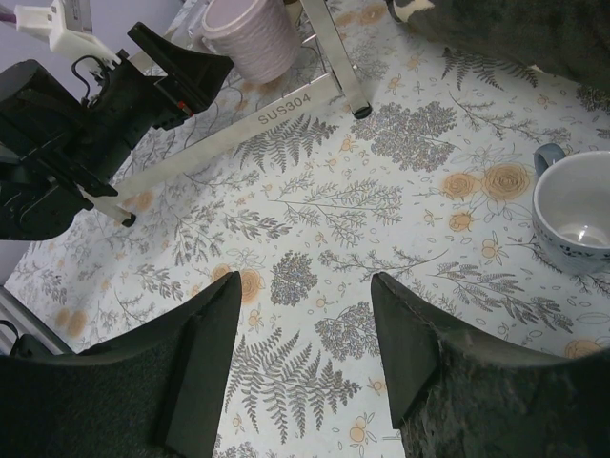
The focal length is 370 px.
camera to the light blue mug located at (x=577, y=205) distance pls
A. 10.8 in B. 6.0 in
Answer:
A. 10.8 in
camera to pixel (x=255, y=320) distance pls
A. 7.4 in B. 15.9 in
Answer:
B. 15.9 in
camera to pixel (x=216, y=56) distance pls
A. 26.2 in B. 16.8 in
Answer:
B. 16.8 in
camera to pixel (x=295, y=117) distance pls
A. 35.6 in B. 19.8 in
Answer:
B. 19.8 in
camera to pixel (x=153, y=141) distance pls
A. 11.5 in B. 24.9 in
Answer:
B. 24.9 in
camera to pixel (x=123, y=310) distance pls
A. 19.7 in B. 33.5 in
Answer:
A. 19.7 in
